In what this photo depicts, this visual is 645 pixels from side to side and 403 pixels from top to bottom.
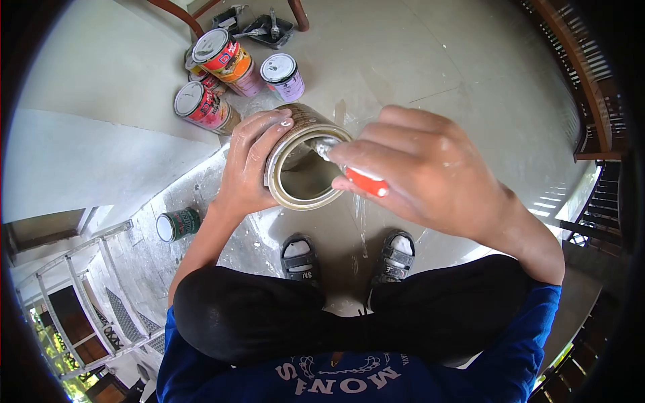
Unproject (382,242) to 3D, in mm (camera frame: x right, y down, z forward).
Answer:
(189, 125, 598)

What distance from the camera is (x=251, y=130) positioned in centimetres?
17.7

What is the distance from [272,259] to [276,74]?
0.549 m

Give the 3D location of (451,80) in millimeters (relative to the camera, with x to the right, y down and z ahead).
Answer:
(461, -423, 524)

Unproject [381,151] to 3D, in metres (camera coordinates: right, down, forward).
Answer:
(0.035, -0.028, 0.112)

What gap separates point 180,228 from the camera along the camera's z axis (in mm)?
551

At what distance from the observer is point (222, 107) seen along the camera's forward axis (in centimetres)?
47.7

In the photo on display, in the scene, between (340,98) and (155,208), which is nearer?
(340,98)

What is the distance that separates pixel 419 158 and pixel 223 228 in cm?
24.6

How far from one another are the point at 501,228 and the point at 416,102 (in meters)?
0.579

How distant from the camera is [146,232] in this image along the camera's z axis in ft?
2.362

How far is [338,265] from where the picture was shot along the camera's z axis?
62.3 cm

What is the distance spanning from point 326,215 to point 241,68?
484 millimetres

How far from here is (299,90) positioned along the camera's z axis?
0.545m

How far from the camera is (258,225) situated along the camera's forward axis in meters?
0.629

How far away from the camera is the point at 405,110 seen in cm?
11.7

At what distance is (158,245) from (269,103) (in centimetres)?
78.1

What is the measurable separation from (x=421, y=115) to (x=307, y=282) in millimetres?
514

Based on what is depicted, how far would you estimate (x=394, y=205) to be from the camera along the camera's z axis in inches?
5.37
